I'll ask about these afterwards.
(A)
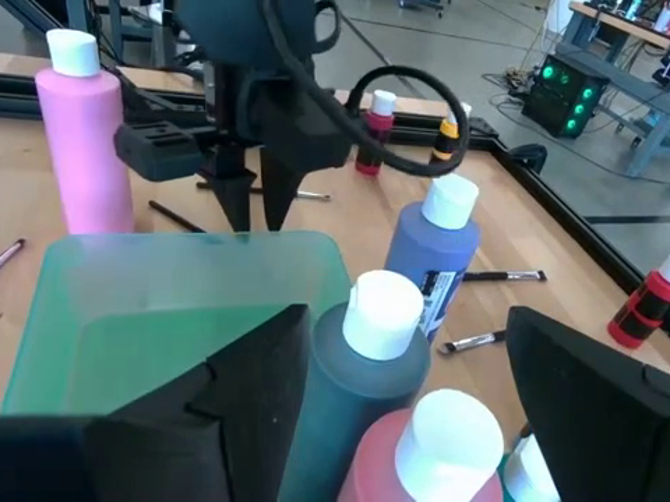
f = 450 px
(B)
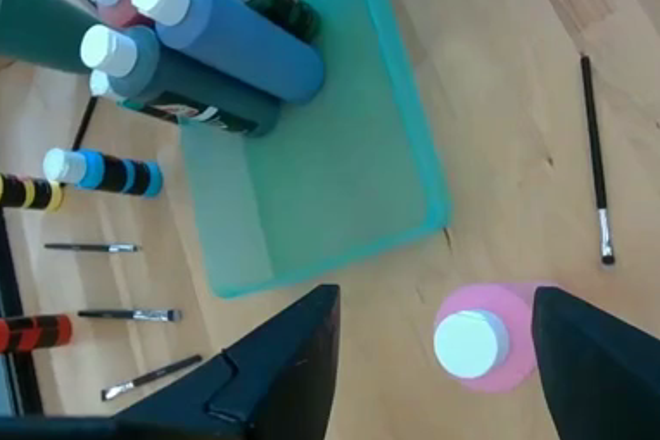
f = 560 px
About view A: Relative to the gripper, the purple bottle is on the right.
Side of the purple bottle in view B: left.
